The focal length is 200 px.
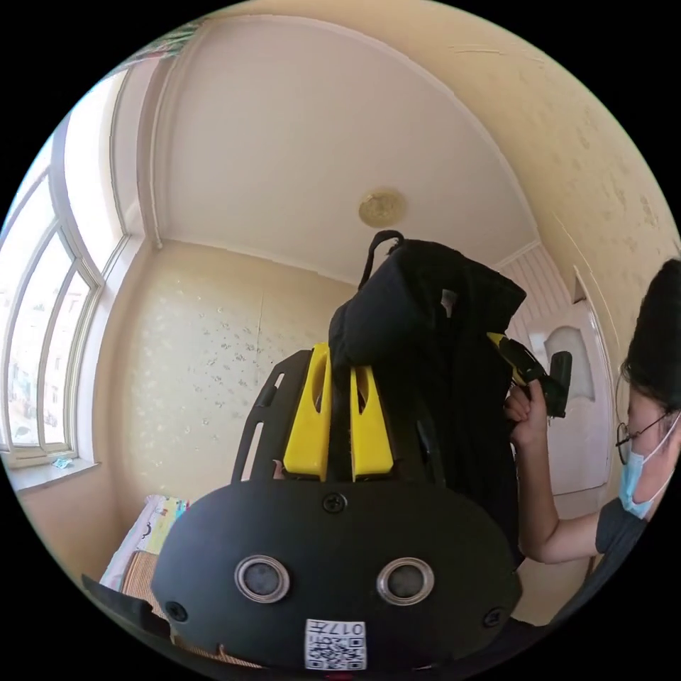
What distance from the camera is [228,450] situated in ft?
4.97

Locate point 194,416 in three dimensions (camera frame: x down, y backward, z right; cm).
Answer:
(58.8, -143.2, -132.0)

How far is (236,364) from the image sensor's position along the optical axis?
1.77 m

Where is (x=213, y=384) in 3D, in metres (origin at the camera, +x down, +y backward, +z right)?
(0.323, -1.601, -1.190)

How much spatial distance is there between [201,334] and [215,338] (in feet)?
0.50

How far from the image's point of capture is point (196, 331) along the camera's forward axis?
64.66 inches

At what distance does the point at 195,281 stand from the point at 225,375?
1079 millimetres

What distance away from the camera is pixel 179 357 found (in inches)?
58.27

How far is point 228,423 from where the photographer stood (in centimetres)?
158.6

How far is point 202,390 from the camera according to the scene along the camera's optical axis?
153.0 cm

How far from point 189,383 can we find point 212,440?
548 millimetres

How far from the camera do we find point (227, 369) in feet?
5.60

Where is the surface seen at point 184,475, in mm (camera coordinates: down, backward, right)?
(1093, -1195, -1386)

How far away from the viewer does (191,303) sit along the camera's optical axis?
168.3 centimetres

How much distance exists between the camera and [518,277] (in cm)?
193.6
